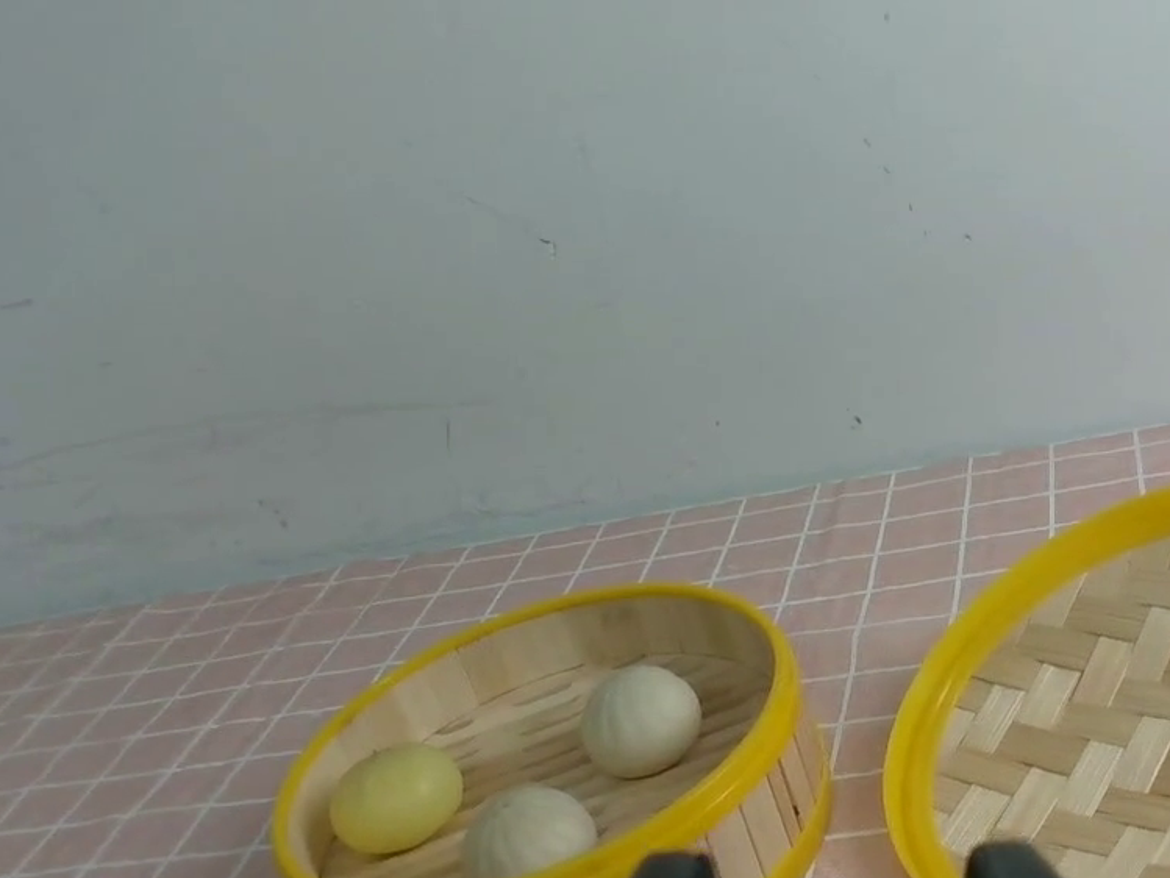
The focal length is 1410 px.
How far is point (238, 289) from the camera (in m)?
0.875
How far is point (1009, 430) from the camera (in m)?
0.854
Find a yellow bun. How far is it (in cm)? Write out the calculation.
Position in the image: (395, 797)
Opposite edges: (337, 833), (455, 765)
Span in the image = sqrt((455 - 337)^2 + (833 - 765)^2) = 136 px
Actual span: about 5.5 cm
Depth = focal length * actual span / span in the image = 1410 * 5.5 / 136 = 57.0 cm
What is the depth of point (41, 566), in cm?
100.4
